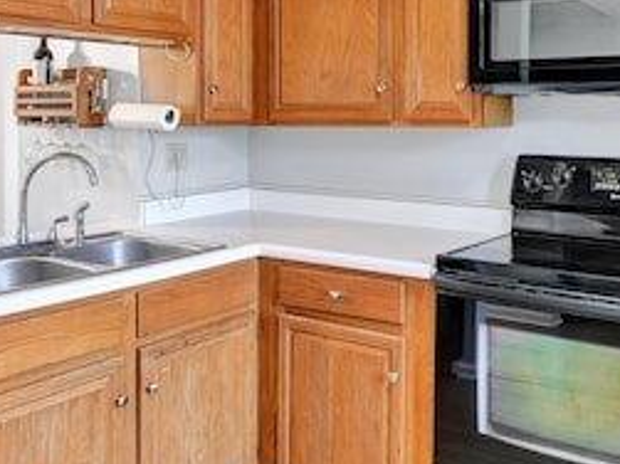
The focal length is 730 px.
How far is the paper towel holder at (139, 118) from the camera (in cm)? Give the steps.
Endpoints: (106, 115), (181, 118)
Real span ≈ 26.0 cm
Span in pixels = √((181 - 106)² + (118 - 115)²) = 75 px
Distance = focal length · real span / span in pixels = 730 · 26.0 / 75 = 253.1 cm
